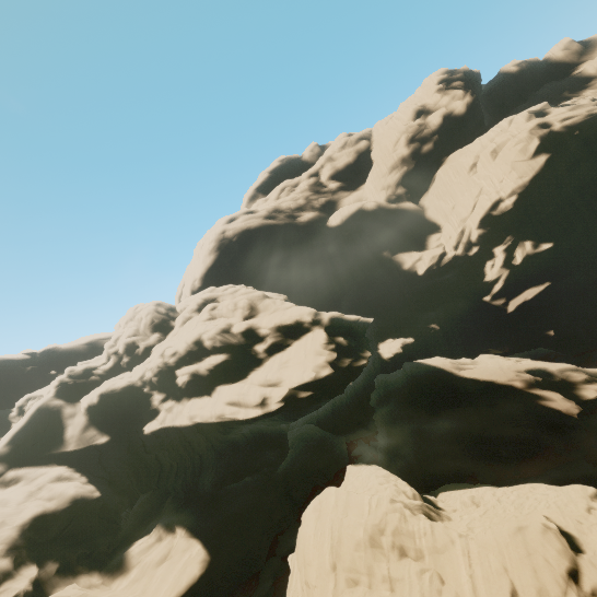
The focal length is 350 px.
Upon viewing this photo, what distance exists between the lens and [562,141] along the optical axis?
184 ft

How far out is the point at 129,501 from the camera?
32.0 meters

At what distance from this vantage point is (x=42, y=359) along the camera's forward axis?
6384cm

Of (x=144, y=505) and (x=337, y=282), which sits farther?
(x=337, y=282)

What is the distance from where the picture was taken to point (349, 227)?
80254 mm

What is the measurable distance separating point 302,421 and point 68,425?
99.3 ft

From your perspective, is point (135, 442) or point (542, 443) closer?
point (542, 443)

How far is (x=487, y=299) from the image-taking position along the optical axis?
5911 cm

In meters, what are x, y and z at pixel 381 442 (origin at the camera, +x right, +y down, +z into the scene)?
(8.17, 14.31, 34.02)

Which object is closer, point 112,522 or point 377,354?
point 112,522

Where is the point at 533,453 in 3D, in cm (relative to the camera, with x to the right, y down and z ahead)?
(1804, 1196, 2633)

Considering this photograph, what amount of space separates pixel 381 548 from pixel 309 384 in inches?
514

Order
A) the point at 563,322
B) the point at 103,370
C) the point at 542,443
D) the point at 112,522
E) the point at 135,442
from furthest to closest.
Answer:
the point at 563,322 > the point at 103,370 > the point at 135,442 > the point at 112,522 > the point at 542,443

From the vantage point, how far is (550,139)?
56.8 meters

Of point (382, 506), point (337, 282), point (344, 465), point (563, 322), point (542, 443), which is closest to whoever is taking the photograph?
point (382, 506)

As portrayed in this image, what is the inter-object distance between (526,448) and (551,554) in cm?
1855

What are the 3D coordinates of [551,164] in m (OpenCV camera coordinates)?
(39.73, -20.85, 55.54)

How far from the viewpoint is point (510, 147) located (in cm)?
5971

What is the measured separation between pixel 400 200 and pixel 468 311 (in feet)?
102

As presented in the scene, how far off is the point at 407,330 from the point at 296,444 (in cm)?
3057

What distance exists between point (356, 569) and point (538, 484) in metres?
11.1

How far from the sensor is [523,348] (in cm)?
5273

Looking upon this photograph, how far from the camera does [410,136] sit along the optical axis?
81.2m
